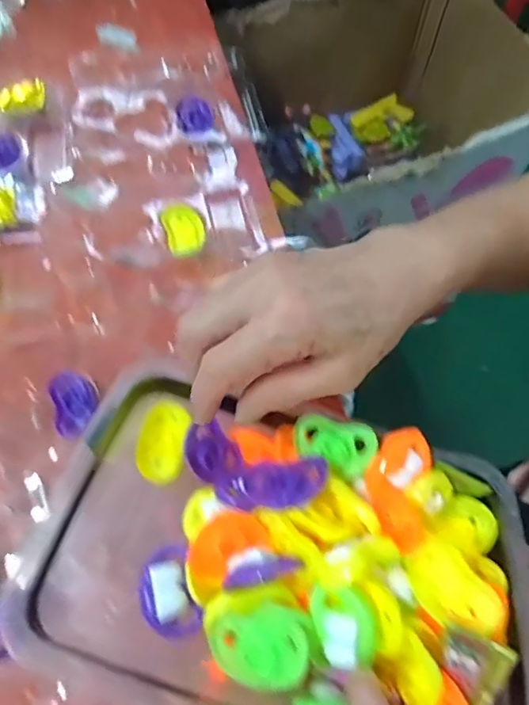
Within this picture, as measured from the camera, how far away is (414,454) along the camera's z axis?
26.4cm

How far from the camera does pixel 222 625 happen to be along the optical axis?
0.222m

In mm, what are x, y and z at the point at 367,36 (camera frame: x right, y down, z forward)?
(194, -591, 883)

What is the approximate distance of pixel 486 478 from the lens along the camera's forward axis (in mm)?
262

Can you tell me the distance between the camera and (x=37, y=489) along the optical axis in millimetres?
327

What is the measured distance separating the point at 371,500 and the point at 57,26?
1.974 feet

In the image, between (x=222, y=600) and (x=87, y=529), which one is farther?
(x=87, y=529)

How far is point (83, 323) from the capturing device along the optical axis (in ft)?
1.228

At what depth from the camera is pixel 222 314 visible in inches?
8.40

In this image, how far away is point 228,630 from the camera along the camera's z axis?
0.220 meters

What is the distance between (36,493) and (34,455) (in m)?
0.028

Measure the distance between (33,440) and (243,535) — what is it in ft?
0.608

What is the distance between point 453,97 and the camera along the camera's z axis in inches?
41.93

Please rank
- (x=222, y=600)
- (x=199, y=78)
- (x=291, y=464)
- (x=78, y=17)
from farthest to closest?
1. (x=78, y=17)
2. (x=199, y=78)
3. (x=291, y=464)
4. (x=222, y=600)

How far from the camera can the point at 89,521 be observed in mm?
314

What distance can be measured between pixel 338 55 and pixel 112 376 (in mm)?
849

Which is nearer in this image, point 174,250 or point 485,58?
point 174,250

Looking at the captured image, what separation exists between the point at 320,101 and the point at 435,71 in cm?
24.9

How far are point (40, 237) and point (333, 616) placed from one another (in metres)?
0.366

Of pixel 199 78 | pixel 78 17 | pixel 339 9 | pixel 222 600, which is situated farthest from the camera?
pixel 339 9

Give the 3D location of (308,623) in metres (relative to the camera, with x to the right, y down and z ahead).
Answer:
(0.020, 0.125, 0.217)

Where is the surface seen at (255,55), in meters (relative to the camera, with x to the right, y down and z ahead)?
(-0.015, -0.496, 0.788)

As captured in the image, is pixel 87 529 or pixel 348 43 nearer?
pixel 87 529
